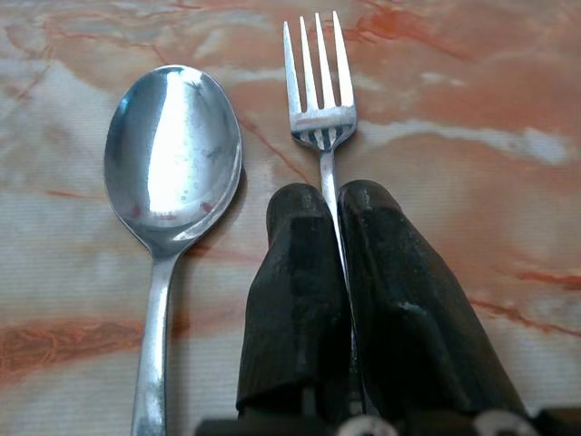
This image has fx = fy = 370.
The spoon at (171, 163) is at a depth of 11.5 cm.
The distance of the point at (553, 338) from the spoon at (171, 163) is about 11.6 cm.
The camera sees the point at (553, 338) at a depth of 9.0 cm.
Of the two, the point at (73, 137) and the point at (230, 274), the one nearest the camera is the point at (230, 274).
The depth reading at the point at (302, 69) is 14.2 cm.
